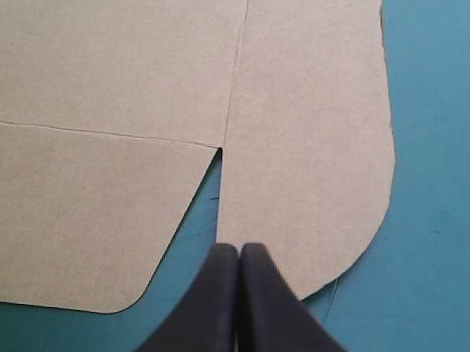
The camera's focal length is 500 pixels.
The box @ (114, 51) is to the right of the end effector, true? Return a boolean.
false
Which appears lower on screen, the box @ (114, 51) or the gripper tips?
the gripper tips
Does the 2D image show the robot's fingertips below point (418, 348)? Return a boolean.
false
